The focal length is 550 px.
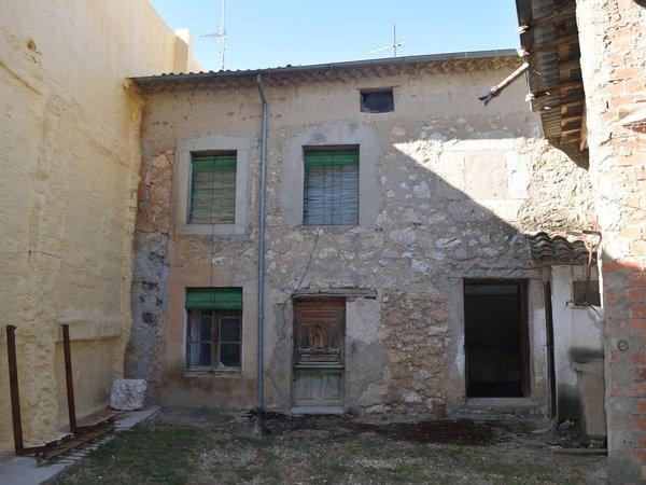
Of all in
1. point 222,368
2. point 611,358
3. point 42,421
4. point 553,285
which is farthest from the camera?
point 222,368

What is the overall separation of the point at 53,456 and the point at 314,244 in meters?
4.45

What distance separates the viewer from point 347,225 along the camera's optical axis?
855 cm

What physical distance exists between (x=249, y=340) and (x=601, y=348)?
492 centimetres

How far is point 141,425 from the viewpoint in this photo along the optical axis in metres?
7.44

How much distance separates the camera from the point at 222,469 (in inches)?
227

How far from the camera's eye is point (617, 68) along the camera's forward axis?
12.5 ft

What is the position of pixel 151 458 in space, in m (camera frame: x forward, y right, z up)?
(5.98, -1.87, -2.35)

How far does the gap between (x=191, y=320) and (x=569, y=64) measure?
6553 millimetres

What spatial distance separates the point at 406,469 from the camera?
5.68 meters

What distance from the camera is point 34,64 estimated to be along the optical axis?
6.41 metres

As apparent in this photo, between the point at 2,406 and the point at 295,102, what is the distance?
5818 mm

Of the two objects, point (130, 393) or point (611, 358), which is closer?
point (611, 358)

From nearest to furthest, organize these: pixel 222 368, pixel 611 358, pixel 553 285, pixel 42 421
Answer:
pixel 611 358 → pixel 42 421 → pixel 553 285 → pixel 222 368

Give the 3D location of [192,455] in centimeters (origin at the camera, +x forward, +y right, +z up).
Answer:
(616, -147, -239)

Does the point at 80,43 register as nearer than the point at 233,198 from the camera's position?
Yes

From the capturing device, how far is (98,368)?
319 inches

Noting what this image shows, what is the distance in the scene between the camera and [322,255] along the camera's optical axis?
8500 millimetres

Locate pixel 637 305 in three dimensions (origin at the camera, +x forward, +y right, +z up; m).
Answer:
(3.59, 2.06, -0.41)

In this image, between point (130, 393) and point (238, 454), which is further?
point (130, 393)

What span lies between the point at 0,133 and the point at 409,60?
5.61 metres

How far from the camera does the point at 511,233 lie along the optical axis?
26.8 feet

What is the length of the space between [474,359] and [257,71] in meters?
7.68
